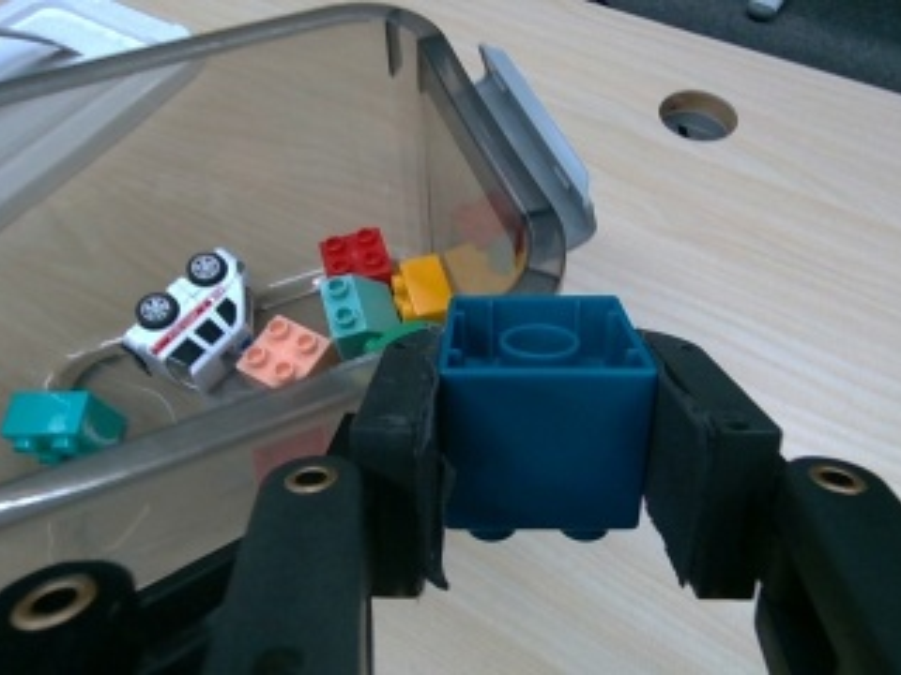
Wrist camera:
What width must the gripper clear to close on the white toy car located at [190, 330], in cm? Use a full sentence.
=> The true width of the white toy car located at [190, 330] is 3.8cm.
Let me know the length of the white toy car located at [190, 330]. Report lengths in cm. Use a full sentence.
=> In real life, the white toy car located at [190, 330] is about 5.7cm long.
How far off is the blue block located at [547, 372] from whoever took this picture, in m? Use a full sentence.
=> The range from the camera to the blue block located at [547, 372] is 0.087m.
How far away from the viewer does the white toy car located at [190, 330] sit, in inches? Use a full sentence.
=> The estimated depth of the white toy car located at [190, 330] from the camera is 10.4in.
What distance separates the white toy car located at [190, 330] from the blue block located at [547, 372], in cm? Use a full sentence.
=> The white toy car located at [190, 330] and the blue block located at [547, 372] sit about 22.2cm from each other.
